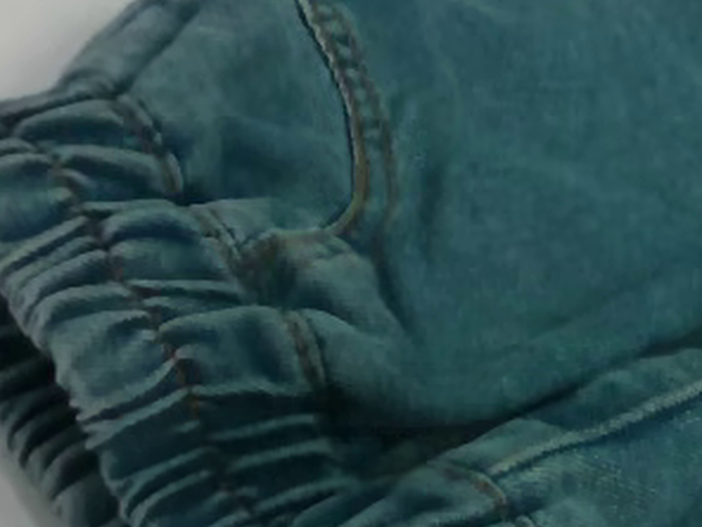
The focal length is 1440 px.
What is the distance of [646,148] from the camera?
34.0 centimetres

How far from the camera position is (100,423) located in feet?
0.722

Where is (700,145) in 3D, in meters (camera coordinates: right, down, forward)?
(0.085, -0.029, 0.348)

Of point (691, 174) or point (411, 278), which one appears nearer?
point (411, 278)

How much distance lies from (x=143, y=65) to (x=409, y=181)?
56 millimetres

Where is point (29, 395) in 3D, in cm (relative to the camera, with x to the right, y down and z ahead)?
(-5.1, 2.1, 23.7)

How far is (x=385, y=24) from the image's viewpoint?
32.3cm

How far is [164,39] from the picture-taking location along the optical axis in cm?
28.7

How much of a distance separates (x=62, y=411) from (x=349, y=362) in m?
0.047

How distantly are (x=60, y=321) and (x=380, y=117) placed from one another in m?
0.098

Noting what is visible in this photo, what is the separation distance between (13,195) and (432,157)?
0.096 m

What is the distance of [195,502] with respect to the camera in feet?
0.710

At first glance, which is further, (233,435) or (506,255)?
(506,255)

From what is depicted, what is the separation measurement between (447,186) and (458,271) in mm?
25

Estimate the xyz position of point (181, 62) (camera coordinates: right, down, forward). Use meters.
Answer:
(-0.031, -0.037, 0.279)

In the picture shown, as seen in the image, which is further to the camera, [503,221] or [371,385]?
[503,221]

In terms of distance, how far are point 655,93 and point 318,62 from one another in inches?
3.87

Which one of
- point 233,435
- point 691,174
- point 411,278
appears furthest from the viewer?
point 691,174

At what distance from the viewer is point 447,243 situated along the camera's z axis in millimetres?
288

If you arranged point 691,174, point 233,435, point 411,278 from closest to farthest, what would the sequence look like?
point 233,435, point 411,278, point 691,174

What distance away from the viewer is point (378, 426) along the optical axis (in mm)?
247

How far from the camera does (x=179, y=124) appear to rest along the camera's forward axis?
0.880 ft

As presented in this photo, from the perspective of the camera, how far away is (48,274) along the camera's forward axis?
0.764 ft
